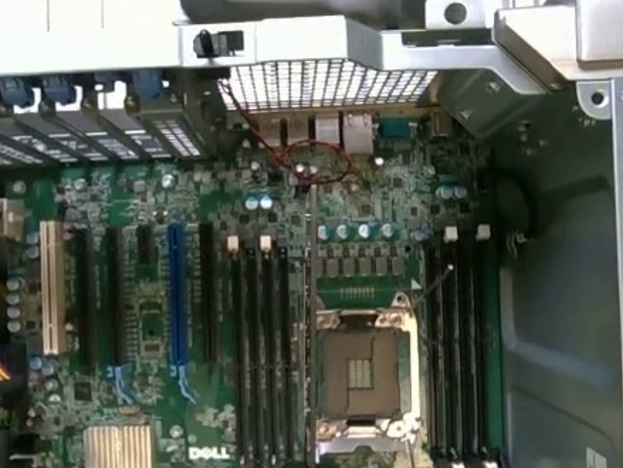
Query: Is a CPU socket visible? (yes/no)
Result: yes
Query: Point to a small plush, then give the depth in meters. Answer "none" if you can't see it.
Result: none
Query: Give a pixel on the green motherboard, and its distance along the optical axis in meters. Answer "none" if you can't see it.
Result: (155, 349), 0.358 m
